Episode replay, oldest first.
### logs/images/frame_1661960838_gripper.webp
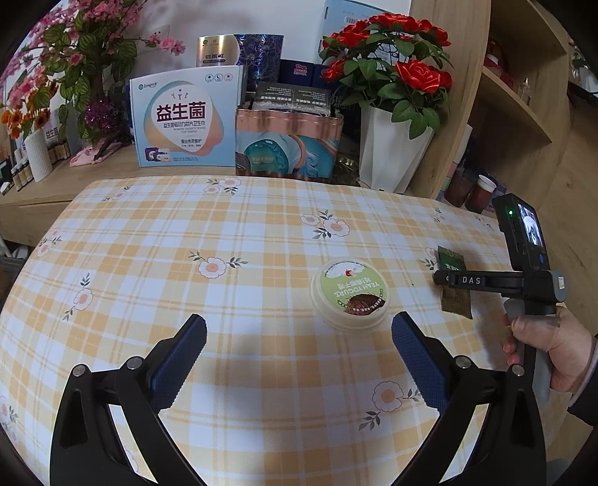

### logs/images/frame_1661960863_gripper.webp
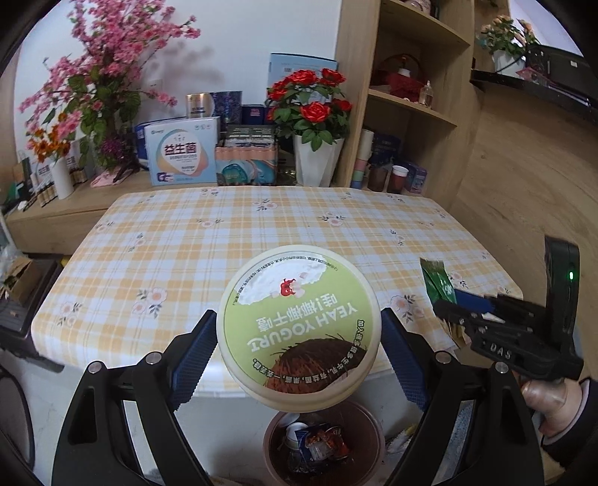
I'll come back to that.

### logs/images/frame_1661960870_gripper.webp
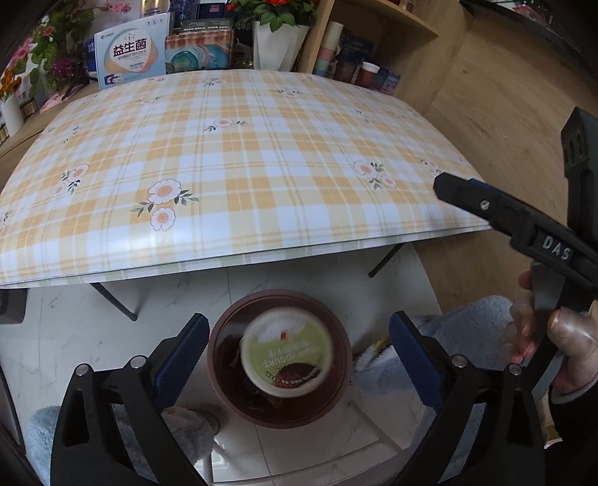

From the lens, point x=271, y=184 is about 251 millimeters away.
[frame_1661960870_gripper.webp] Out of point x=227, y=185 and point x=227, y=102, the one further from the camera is point x=227, y=102.
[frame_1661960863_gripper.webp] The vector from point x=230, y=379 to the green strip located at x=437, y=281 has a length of 280 millimeters.
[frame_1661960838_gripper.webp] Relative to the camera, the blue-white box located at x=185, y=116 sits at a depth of 395 millimeters.
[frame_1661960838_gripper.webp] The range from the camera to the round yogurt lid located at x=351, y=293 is 219 millimeters.
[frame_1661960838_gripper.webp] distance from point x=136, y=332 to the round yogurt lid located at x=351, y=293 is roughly 214 millimeters
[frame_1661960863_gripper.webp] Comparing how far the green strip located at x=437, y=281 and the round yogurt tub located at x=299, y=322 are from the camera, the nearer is the round yogurt tub.
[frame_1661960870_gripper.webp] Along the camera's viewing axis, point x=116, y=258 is 175 millimeters out.
